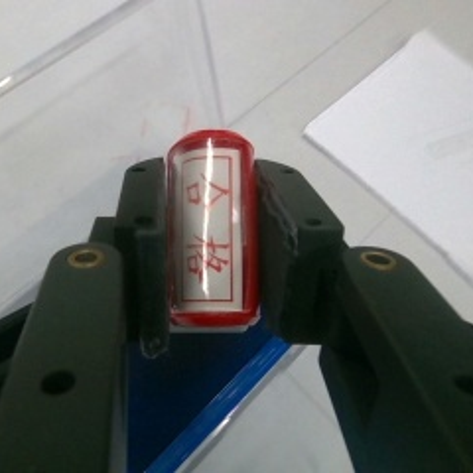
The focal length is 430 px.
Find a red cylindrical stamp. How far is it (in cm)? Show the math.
Location: (211, 207)
Opposite edges: (210, 130), (213, 326)
Span in the image = √((213 - 210)² + (326 - 130)²) = 196 px
Actual span ≈ 4.8 cm
Depth = focal length · actual span / span in the image = 430 · 4.8 / 196 = 10.5 cm
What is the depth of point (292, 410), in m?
0.180
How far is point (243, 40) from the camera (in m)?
0.257
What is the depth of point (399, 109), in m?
0.239
